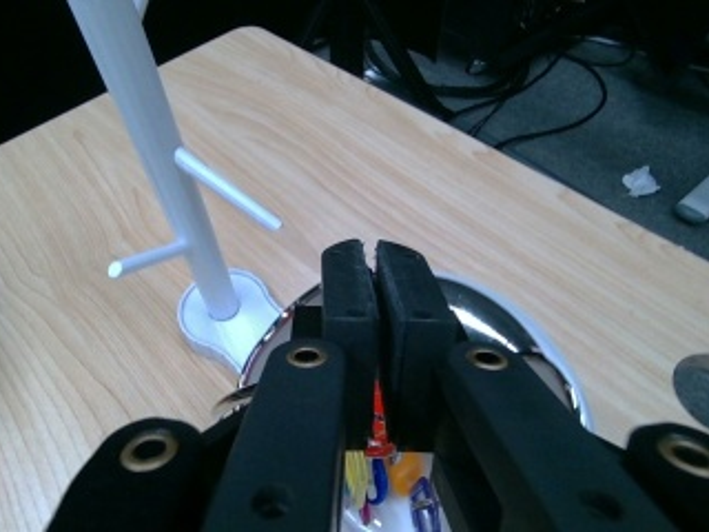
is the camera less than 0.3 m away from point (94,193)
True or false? false
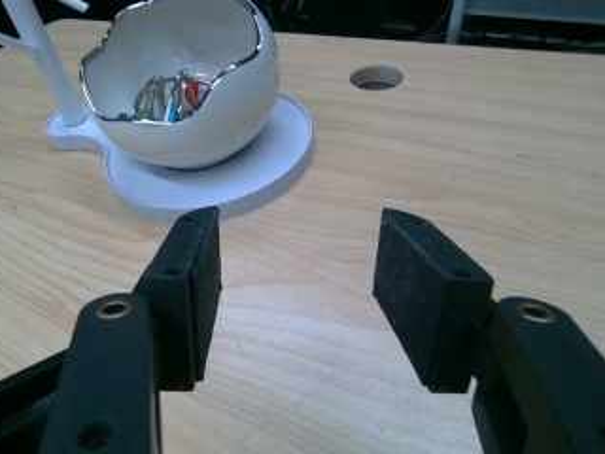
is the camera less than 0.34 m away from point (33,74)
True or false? false
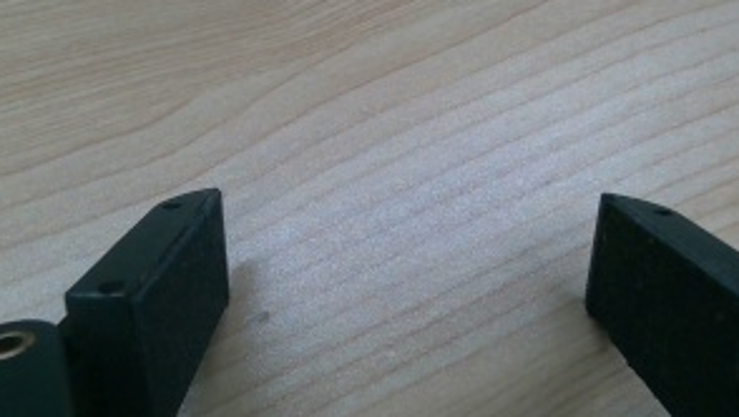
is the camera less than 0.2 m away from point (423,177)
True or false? true
